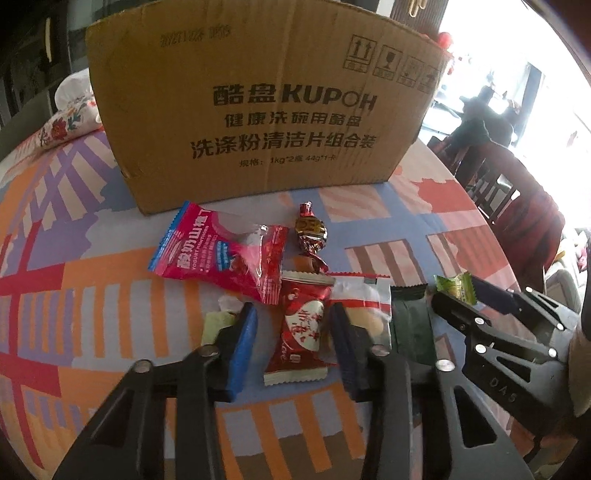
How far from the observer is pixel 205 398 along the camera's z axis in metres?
0.053

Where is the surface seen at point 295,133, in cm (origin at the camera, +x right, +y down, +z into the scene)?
(0.2, -7.5, 13.2)

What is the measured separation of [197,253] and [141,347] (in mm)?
69

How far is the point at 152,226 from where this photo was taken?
0.148m

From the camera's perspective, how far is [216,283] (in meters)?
0.125

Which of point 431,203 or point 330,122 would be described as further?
point 431,203

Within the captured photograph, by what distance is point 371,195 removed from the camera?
199 mm

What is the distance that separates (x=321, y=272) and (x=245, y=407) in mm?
91

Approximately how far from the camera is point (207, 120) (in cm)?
10.4

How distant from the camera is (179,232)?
0.123 meters

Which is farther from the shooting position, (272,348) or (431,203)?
(431,203)

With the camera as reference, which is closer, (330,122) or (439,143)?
(330,122)

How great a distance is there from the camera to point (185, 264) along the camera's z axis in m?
0.116

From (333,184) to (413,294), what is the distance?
11.3 centimetres

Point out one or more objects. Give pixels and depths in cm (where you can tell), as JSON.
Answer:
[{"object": "clear white packet", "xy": [366, 306]}, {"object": "floral cushion", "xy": [70, 118]}, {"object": "dark green packet", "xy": [410, 325], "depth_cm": 12.5}, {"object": "pink packet", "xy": [218, 251], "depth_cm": 11.8}, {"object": "red heart-print snack packet", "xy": [301, 328], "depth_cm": 11.0}, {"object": "gold twist-wrapped candy", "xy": [310, 232], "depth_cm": 14.5}]

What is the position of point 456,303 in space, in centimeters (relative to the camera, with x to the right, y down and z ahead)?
(11.0, 3.5, 12.0)

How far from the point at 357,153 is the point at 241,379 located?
16.9cm

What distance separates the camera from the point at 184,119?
0.098m
